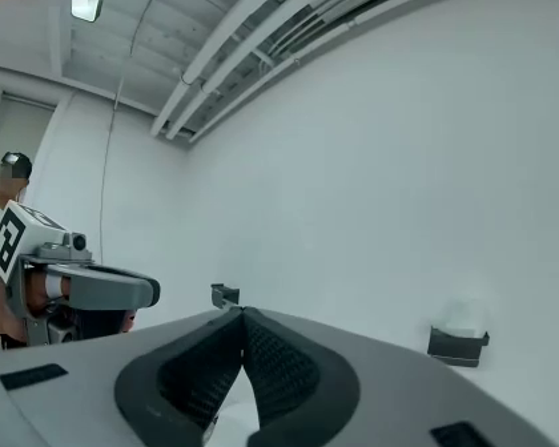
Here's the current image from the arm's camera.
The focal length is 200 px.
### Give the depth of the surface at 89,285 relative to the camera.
I'd say 11.8 centimetres.

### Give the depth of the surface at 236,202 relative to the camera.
I'd say 132.8 centimetres.

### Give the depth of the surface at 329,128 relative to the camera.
I'd say 92.8 centimetres.

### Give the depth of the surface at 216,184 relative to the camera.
I'd say 154.7 centimetres.

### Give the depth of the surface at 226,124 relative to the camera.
I'd say 161.1 centimetres.

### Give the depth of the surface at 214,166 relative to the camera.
I'd say 161.8 centimetres.

